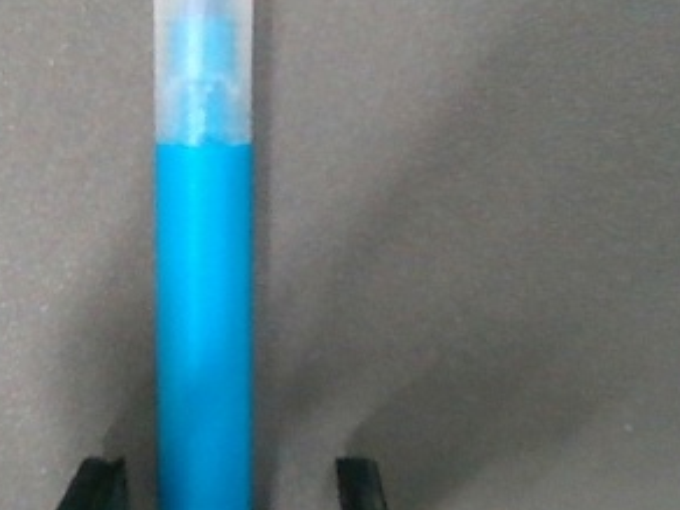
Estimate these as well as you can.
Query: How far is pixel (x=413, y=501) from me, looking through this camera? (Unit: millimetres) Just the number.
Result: 162
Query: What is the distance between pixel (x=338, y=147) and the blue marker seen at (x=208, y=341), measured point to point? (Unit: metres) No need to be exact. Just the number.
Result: 0.04
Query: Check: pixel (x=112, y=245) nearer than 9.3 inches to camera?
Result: Yep
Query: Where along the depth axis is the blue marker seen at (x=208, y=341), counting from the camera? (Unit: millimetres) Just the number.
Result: 142
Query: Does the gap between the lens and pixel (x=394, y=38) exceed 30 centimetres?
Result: Nope
